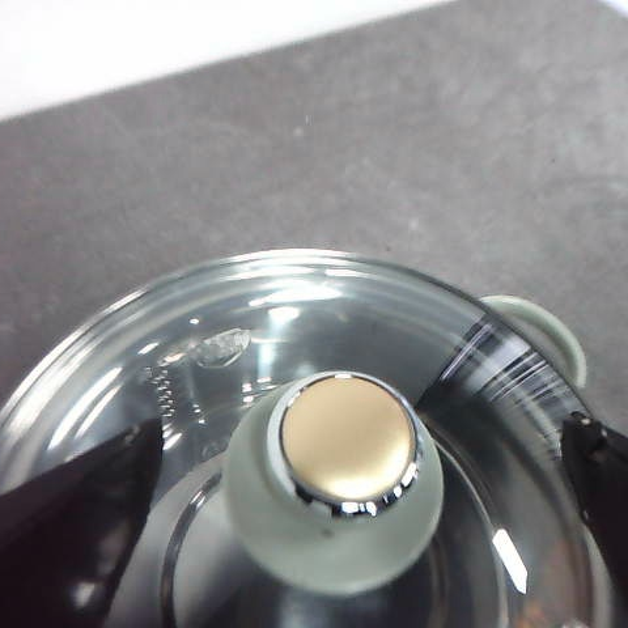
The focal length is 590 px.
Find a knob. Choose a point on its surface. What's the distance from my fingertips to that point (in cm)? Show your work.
Where the fingertips would meet: pixel (364, 434), depth: about 13.3 cm
Knob: pixel (336, 489), depth: about 17.2 cm
Ahead = object depth - fingertip depth = 17.2 - 13.3 = 3.9 cm
Right of the fingertips: about -0.8 cm
Down from the fingertips: about 2.4 cm
Straight-line distance = sqrt(ahead^2 + right^2 + down^2) = sqrt(3.9^2 + (-0.8)^2 + 2.4^2) = 4.6 cm
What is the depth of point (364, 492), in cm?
17.3
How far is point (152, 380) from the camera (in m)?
0.25
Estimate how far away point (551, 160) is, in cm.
60.5
